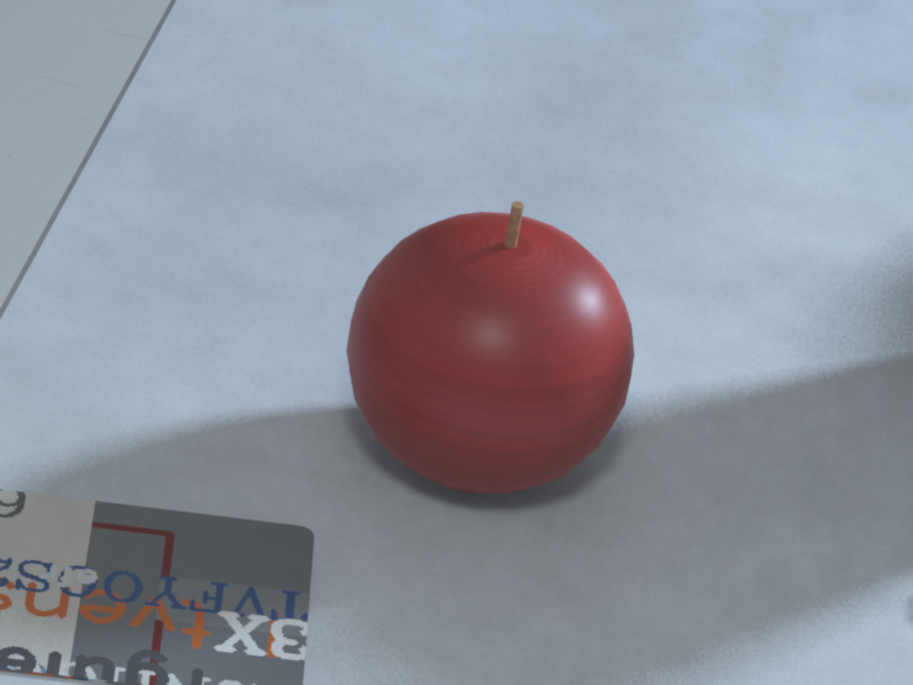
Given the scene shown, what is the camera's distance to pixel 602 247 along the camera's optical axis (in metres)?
0.825

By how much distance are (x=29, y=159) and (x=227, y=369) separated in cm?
119.3

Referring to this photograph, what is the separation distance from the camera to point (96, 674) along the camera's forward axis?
0.680 meters

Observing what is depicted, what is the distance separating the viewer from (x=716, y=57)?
902 millimetres

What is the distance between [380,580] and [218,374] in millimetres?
73

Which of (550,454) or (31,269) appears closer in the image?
(550,454)

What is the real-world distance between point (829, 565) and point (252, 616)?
0.127 m

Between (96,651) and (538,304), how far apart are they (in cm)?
11.4

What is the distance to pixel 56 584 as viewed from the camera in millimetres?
700

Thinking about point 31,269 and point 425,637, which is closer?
point 425,637

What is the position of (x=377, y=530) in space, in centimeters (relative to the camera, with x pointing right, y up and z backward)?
(-1.6, -3.9, -72.9)

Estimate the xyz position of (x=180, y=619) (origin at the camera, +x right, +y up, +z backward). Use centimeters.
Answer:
(-5.5, -5.5, -69.7)

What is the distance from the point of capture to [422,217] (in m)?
0.824

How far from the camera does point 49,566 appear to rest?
0.704m

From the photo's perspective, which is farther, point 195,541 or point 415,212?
point 415,212

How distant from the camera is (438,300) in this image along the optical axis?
0.712 metres

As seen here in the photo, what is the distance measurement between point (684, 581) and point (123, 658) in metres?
0.122

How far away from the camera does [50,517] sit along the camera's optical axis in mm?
716

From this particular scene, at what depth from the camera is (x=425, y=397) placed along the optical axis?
712mm

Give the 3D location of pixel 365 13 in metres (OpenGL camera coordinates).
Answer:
(-0.023, 0.084, -0.894)

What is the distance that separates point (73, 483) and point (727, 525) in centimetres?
13.9
